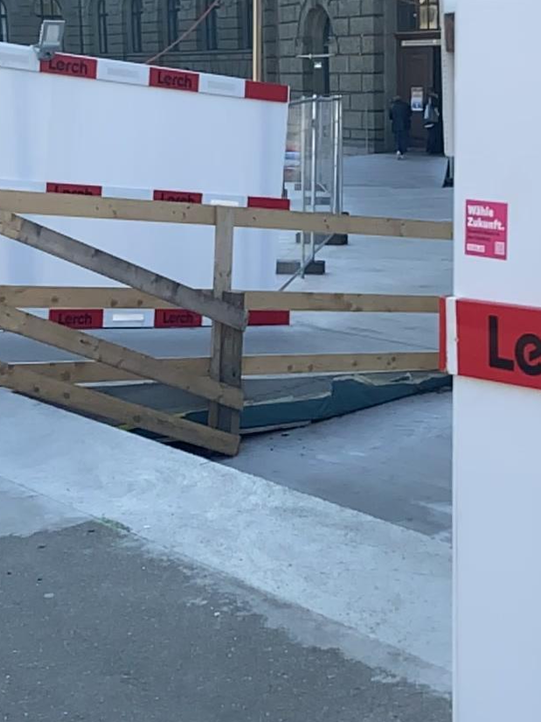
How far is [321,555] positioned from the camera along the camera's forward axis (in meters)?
4.43

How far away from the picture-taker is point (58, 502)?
4.96 meters

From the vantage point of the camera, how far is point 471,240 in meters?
2.58

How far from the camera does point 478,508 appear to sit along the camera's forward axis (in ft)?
8.78

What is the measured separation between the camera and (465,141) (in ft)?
8.34

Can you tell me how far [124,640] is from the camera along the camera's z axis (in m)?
3.85
